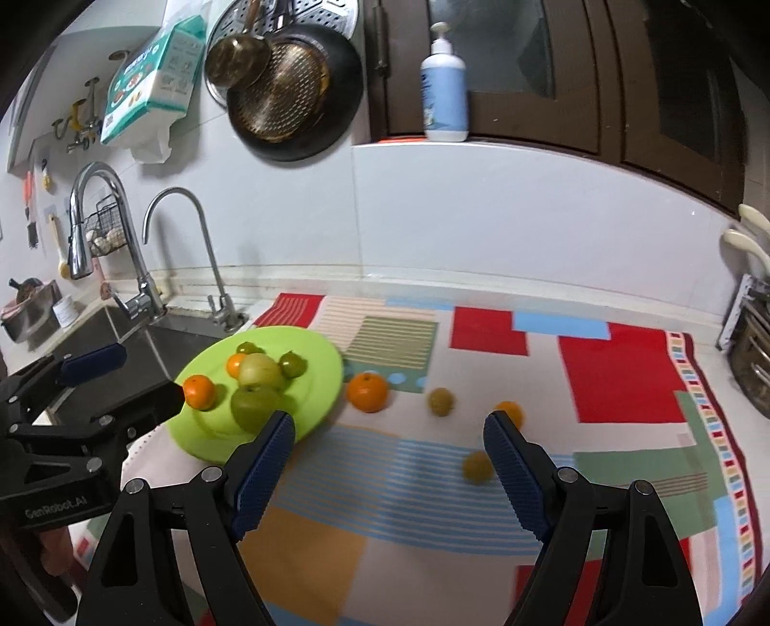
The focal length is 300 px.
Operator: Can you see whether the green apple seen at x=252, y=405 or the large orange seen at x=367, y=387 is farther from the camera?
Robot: the large orange
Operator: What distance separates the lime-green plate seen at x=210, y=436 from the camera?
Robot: 24.8 cm
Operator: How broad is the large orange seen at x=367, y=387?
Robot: 4.0 cm
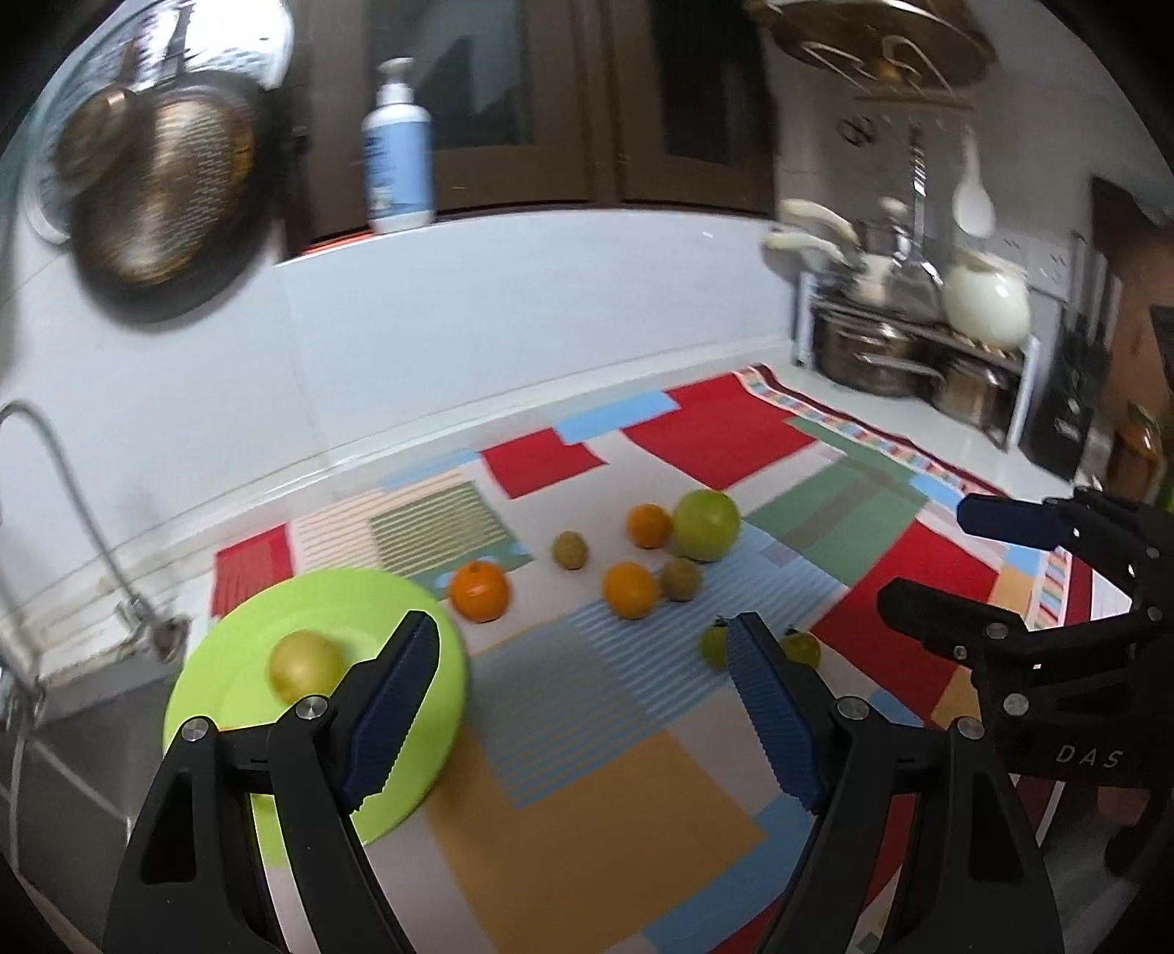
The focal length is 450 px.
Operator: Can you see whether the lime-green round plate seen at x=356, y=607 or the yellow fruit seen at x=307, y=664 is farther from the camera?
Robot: the lime-green round plate
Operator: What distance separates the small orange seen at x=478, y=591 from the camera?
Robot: 26.7 cm
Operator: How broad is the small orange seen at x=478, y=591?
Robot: 3.9 cm
